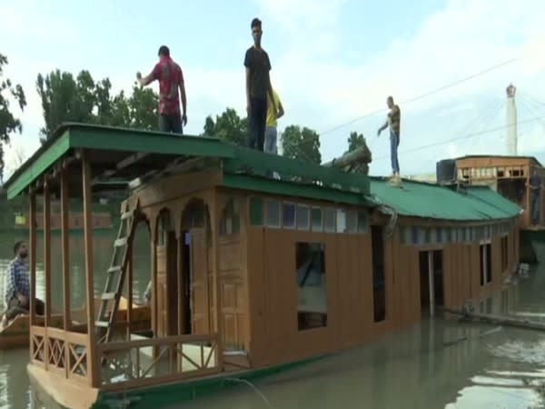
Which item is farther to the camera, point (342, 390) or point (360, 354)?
point (360, 354)

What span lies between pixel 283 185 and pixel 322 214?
4.27ft

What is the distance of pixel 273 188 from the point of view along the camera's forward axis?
29.3ft

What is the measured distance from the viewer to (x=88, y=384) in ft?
22.4

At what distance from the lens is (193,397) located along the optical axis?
761cm

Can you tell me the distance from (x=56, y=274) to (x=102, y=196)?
18007mm

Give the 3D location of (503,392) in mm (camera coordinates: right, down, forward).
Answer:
(3207, 2602, 8398)

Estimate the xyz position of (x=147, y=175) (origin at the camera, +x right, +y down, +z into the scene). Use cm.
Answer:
(-202, -46, 977)

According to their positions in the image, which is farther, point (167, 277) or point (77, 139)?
point (167, 277)

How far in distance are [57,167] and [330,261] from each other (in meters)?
4.64

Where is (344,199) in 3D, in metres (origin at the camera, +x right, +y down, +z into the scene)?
(1.26, -0.09, 10.55)

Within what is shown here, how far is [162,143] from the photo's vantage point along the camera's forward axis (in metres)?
7.23

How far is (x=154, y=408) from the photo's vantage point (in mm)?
7246

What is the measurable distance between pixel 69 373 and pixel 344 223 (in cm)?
532

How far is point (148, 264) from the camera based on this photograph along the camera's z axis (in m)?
30.6

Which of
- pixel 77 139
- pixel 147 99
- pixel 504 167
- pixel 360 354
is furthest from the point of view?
pixel 147 99

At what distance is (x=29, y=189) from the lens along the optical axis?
928cm

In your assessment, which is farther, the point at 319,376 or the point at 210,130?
the point at 210,130

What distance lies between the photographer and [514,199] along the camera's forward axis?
28.4 metres

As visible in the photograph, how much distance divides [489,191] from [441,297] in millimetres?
9924

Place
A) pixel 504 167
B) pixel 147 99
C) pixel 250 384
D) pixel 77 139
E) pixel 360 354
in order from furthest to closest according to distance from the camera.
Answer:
pixel 147 99
pixel 504 167
pixel 360 354
pixel 250 384
pixel 77 139

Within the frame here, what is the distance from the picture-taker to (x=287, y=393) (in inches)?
325

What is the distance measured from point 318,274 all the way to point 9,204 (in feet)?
138
